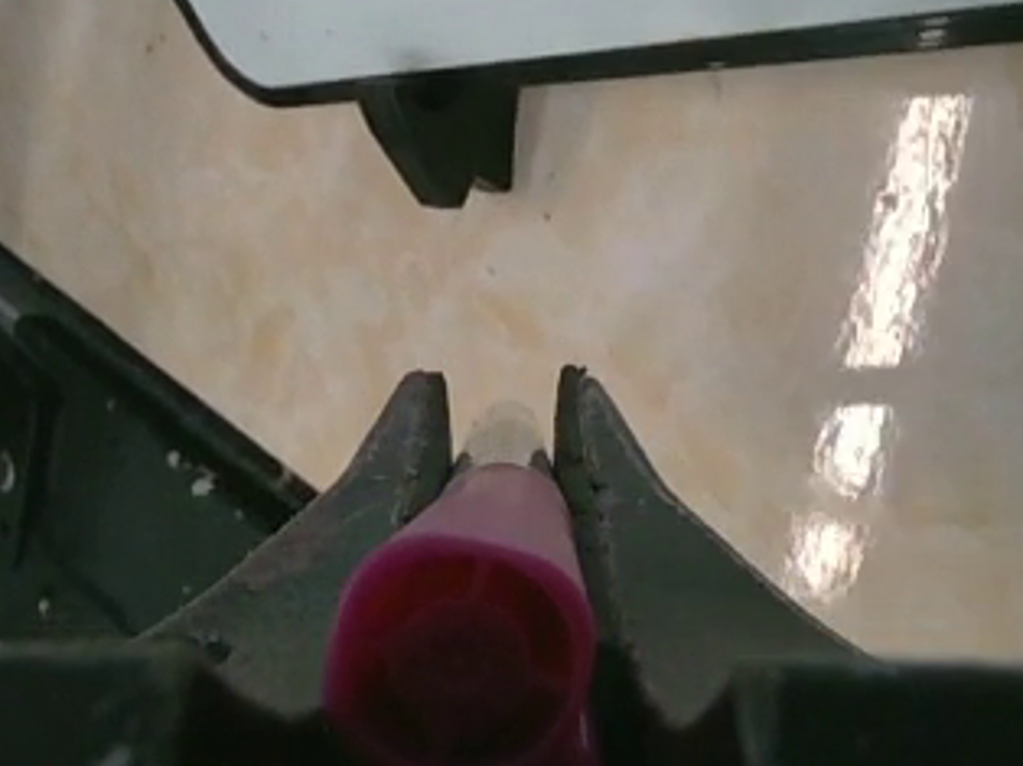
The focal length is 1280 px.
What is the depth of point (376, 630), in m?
0.068
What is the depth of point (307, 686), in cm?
6.5
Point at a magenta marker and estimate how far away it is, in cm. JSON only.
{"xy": [464, 643], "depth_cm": 6.9}
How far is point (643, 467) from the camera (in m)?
0.113
